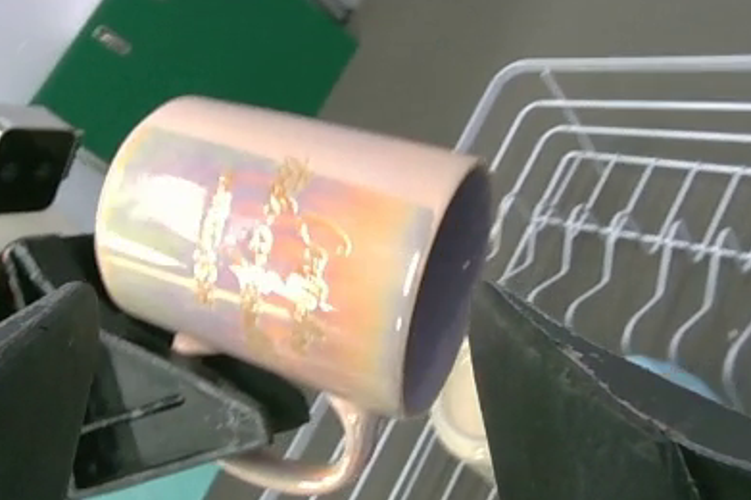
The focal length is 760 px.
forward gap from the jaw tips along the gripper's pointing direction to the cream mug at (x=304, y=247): 48 mm.
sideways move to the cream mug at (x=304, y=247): Right 5 mm.
